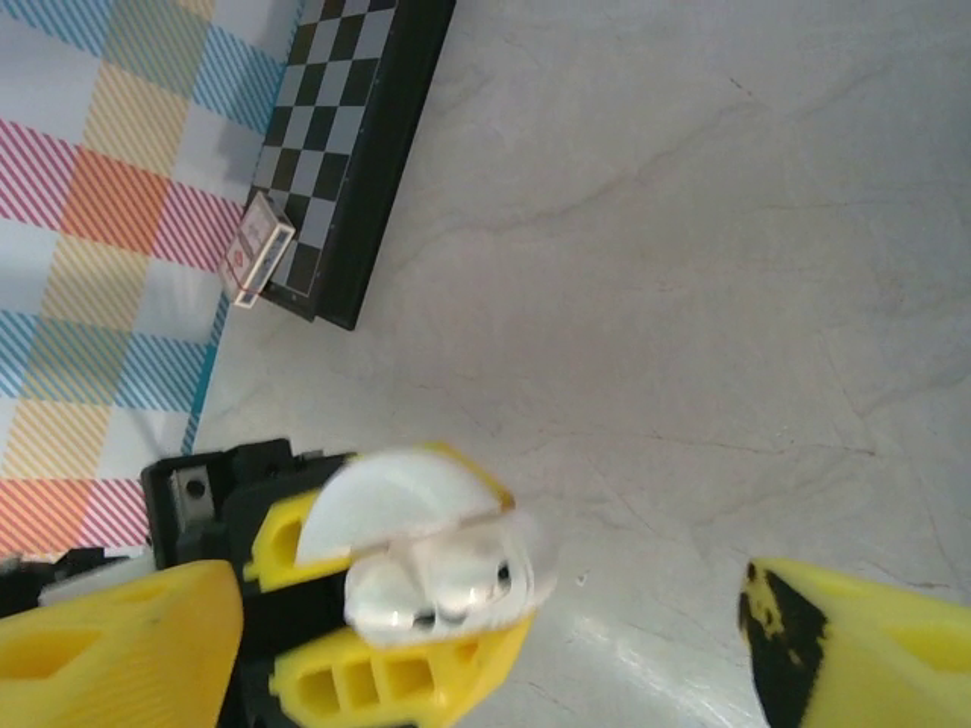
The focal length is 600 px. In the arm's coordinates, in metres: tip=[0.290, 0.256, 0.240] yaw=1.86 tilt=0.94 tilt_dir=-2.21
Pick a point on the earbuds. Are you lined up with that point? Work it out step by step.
Earbuds: pixel (440, 584)
Where the gripper would land if lowered vertically: (813, 540)
Gap right in the image ≈ -0.025 m
Gap up in the image ≈ -0.002 m
Image right, in the arm's axes = (cos(yaw), sin(yaw)) = (cos(1.86), sin(1.86)) = (-0.285, 0.958)
Image up, in the arm's axes = (-sin(yaw), cos(yaw)) = (-0.958, -0.285)
Move = gap right · image right + gap up · image up = -0.025 · (-0.285, 0.958) + (-0.002) · (-0.958, -0.285) = (0.009, -0.023) m
Target = tip + move = (0.290, 0.256) + (0.009, -0.023) = (0.299, 0.233) m
Length of the move = √(0.009² + (-0.023)²) = 0.025 m
Lined up (within 0.02 m)? 0.025 ≥ 0.02, so no
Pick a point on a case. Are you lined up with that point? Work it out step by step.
Case: pixel (402, 508)
Where the gripper would land if lowered vertically: (813, 540)
Gap right in the image ≈ -0.025 m
Gap up in the image ≈ 0.013 m
Image right, in the arm's axes = (cos(yaw), sin(yaw)) = (cos(1.86), sin(1.86)) = (-0.285, 0.958)
Image up, in the arm's axes = (-sin(yaw), cos(yaw)) = (-0.958, -0.285)
Move = gap right · image right + gap up · image up = -0.025 · (-0.285, 0.958) + 0.013 · (-0.958, -0.285) = (-0.005, -0.028) m
Target = tip + move = (0.290, 0.256) + (-0.005, -0.028) = (0.285, 0.228) m
Length of the move = √((-0.005)² + (-0.028)²) = 0.028 m
Lined up (within 0.02 m)? 0.028 ≥ 0.02, so no
